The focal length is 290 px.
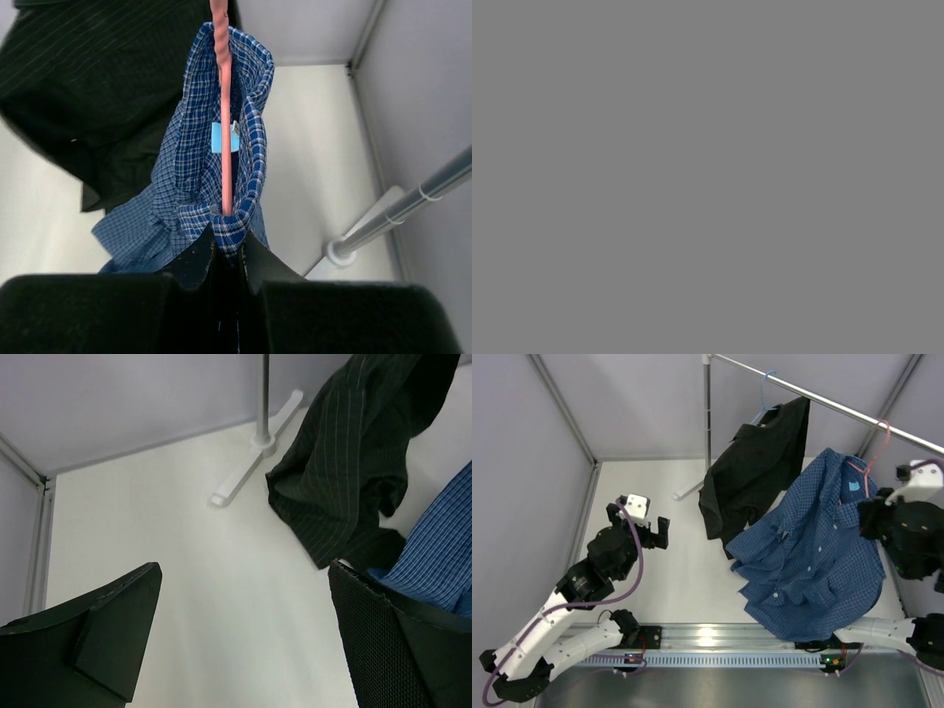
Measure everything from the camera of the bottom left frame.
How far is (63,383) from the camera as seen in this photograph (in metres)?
0.54

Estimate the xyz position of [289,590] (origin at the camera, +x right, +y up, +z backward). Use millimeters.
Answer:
(81, -96, -469)

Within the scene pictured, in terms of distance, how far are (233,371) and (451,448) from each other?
0.48 m

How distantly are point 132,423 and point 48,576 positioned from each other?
1.191 ft

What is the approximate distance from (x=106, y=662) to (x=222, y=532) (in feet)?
1.47

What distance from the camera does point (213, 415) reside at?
67.8 cm

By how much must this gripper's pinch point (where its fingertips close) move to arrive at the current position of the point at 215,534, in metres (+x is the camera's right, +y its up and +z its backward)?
(-0.046, 0.012, -0.387)

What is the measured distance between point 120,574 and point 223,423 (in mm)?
422

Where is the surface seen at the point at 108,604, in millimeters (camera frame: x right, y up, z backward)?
(-43, -24, -94)

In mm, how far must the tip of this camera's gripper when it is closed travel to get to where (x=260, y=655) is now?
321

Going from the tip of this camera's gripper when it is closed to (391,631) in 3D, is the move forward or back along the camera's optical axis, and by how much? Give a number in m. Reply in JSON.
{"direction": "back", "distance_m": 0.065}

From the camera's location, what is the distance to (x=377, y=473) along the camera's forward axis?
1.648ft

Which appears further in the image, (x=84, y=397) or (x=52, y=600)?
(x=84, y=397)

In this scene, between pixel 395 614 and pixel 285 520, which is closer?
pixel 395 614

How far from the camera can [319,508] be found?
0.47 metres

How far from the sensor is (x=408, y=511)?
0.52 meters

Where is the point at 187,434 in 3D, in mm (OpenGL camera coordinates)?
(-126, 235, -695)

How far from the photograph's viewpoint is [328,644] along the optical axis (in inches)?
16.59

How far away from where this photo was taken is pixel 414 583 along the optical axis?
0.39 meters

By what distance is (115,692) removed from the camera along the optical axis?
0.10 metres

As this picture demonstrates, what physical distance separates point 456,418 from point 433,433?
0.239 feet

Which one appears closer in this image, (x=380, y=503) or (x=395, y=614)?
(x=395, y=614)

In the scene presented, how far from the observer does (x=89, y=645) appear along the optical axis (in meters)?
0.08

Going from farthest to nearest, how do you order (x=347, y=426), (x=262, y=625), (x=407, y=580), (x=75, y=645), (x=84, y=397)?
(x=84, y=397) > (x=262, y=625) > (x=407, y=580) > (x=347, y=426) > (x=75, y=645)

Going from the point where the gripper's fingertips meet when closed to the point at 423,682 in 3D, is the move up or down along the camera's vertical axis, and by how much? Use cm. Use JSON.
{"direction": "down", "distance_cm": 1.8}

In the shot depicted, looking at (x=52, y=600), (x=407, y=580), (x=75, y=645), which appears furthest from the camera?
(x=52, y=600)

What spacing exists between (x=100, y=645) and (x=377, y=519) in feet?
1.69
